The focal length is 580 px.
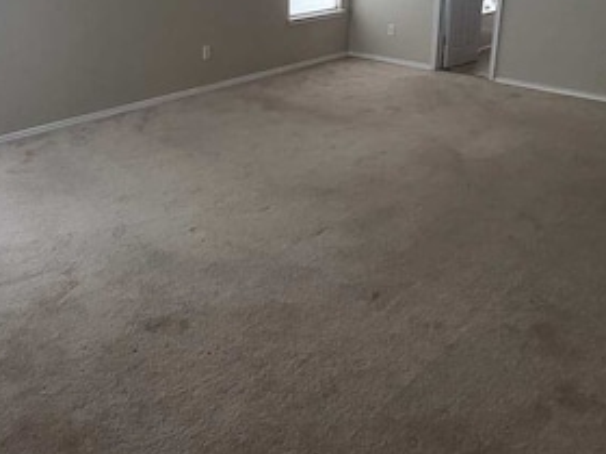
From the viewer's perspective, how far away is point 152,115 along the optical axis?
4651mm

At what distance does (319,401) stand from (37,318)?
1.19 m

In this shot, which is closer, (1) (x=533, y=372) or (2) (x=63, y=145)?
(1) (x=533, y=372)

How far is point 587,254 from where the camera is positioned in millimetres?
2884

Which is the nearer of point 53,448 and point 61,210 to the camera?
point 53,448

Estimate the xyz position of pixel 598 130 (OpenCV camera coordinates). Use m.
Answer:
(2.22, -0.76, 4.39)

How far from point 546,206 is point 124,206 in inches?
92.4

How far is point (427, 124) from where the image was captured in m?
4.51

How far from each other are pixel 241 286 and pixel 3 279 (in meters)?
1.07

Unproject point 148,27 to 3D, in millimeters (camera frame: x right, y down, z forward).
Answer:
(-1300, -1689, 4601)

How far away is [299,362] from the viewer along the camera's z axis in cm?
224

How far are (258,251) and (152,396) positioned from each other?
954 millimetres

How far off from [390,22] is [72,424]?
5315 millimetres

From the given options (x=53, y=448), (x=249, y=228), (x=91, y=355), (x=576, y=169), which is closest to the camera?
(x=53, y=448)

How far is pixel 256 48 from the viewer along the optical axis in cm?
556

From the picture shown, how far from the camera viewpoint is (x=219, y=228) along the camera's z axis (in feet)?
10.1

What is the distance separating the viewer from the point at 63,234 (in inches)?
118

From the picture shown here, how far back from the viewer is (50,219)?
3.13 metres

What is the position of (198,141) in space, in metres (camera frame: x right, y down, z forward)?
(-0.77, -0.65, 4.15)

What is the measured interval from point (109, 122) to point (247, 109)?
1.13 metres

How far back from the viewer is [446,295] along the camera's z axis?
2.59 metres

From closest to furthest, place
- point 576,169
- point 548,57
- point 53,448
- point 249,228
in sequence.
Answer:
point 53,448
point 249,228
point 576,169
point 548,57
